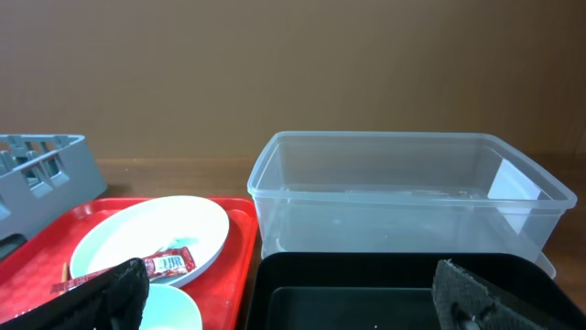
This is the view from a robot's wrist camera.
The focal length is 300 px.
Q1. Does the end effector need a leftward or rightward shift to align with the red sauce packet located at (171, 262)?
A1. left

Q2. Does the end effector need a leftward or rightward shift to align with the round pale plate located at (184, 218)?
A2. left

Q3. Does the end effector need a leftward or rightward shift to align with the red tray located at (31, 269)?
A3. left

Q4. How much further along its pointing direction must the tool tip go to reach the level of the round pale plate located at (184, 218) (m)?
A4. 0.284 m

Q5. Question for the scene: gripper goes 0.09 m ahead in its facing direction — is the red sauce packet located at (171, 262) still beyond it? Return a boolean.
A5. true

